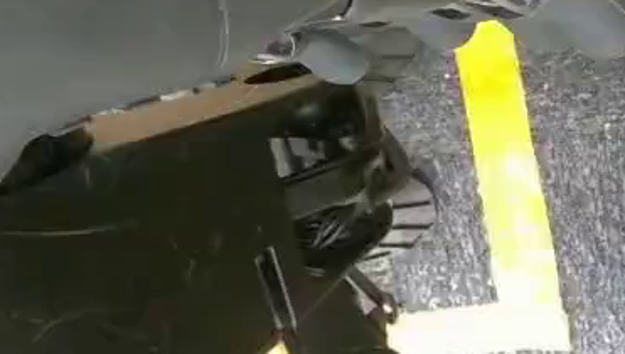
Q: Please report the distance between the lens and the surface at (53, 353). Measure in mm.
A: 192mm
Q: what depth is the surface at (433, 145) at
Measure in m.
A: 0.530m
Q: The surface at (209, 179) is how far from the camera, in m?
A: 0.225m
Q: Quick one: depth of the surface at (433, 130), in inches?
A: 20.8in
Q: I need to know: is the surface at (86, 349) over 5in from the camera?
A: Yes
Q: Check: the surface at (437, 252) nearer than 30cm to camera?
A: No
